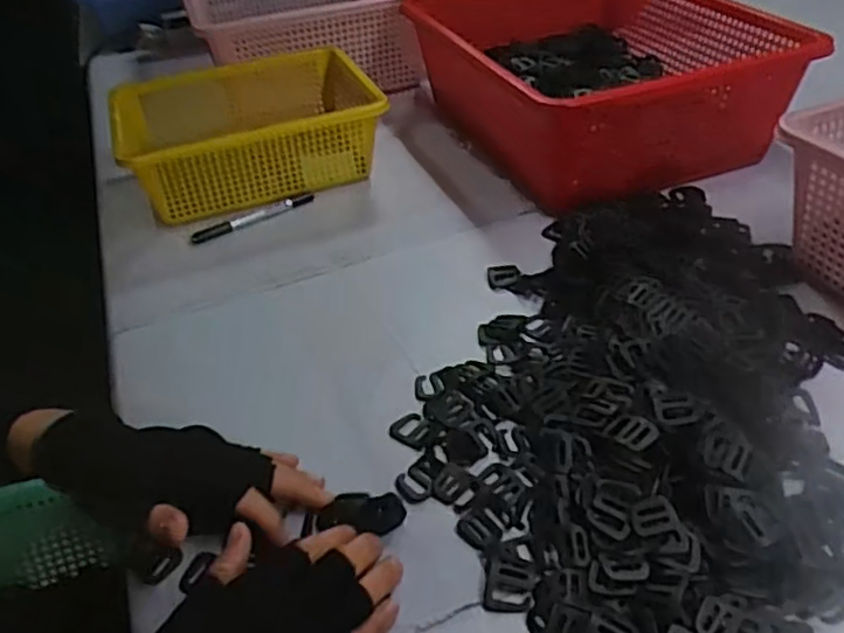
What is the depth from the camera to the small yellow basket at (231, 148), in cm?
78.0
